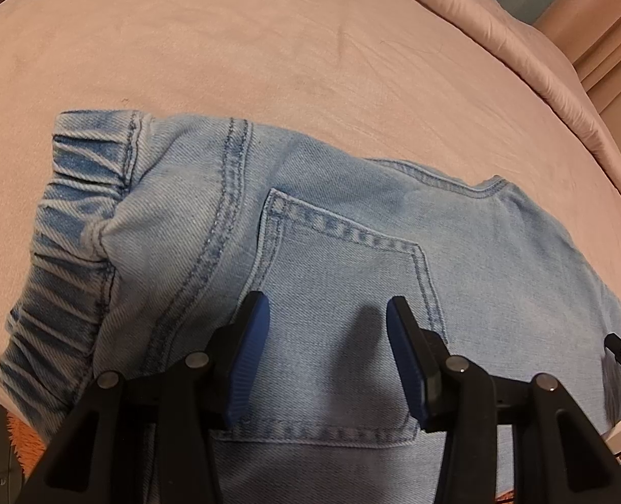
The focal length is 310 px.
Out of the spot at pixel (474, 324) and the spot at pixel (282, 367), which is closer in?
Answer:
The spot at pixel (282, 367)
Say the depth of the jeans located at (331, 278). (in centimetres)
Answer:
Roughly 12.3 centimetres
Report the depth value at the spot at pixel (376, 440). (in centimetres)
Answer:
Roughly 10.3 centimetres
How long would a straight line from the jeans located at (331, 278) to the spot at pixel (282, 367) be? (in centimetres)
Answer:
Roughly 4.0 centimetres
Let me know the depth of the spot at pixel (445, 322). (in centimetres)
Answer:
Roughly 13.9 centimetres
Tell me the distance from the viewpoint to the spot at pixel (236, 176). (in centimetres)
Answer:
Roughly 9.7 centimetres
